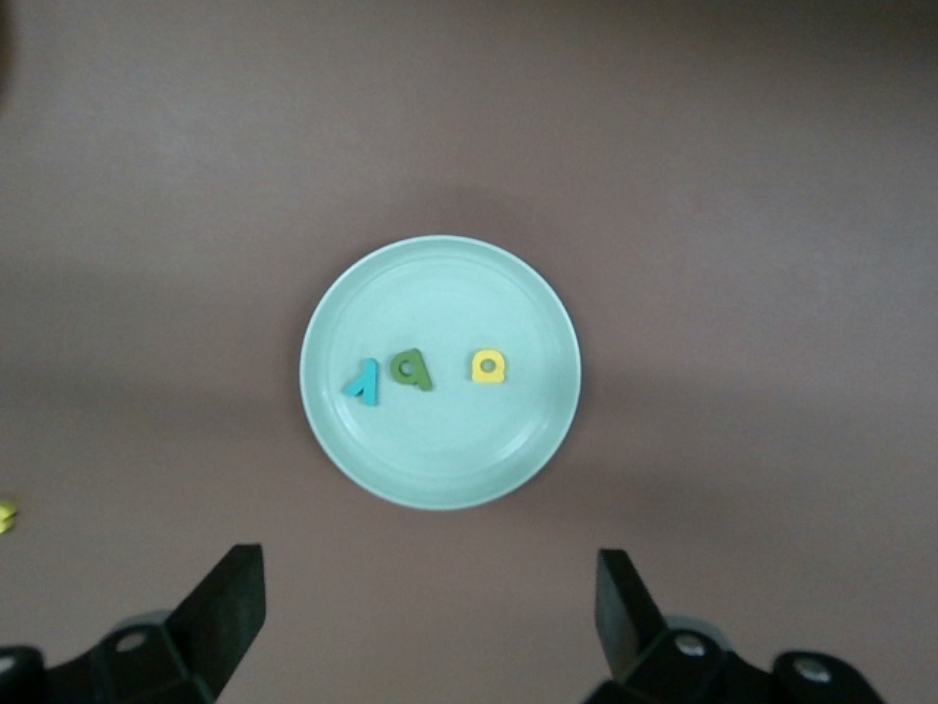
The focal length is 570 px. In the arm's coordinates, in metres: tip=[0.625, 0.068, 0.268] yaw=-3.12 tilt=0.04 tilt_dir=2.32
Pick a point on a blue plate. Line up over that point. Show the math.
Blue plate: at (450, 446)
Going straight down, the gripper lands at: (446, 384)
Offset right in the picture ≈ 0.002 m
Offset up in the picture ≈ -0.049 m
Picture right, in the arm's axes = (cos(yaw), sin(yaw)) = (cos(-3.12), sin(-3.12)) = (-1.000, -0.022)
Picture up, in the arm's axes = (-sin(yaw), cos(yaw)) = (0.022, -1.000)
Move = offset right × picture right + offset up × picture up = 0.002 × (-1.000, -0.022) + (-0.049) × (0.022, -1.000) = (-0.003, 0.049) m
New position = tip + move = (0.625, 0.068) + (-0.003, 0.049) = (0.622, 0.117) m
Length of the move = √((-0.003)² + 0.049²) = 0.049 m
Lined up before the move (within 0.02 m)? 0.049 ≥ 0.02, so no
